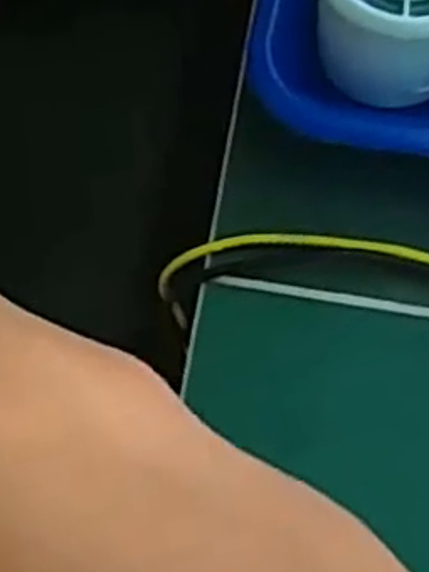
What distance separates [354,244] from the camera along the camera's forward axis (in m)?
0.33

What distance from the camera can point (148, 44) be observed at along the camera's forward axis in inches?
44.77

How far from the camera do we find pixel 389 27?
0.29 meters

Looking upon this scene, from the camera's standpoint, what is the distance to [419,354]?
0.33m

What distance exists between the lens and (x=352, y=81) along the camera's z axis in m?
0.33

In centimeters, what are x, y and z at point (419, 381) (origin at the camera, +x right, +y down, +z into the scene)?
(6.5, 2.9, 33.0)

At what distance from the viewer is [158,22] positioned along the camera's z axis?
1.13m

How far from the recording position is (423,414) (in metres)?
0.33

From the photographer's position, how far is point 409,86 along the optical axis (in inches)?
12.99

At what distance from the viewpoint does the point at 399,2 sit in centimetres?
29.1

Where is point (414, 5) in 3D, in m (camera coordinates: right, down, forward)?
(0.059, -0.082, 0.292)
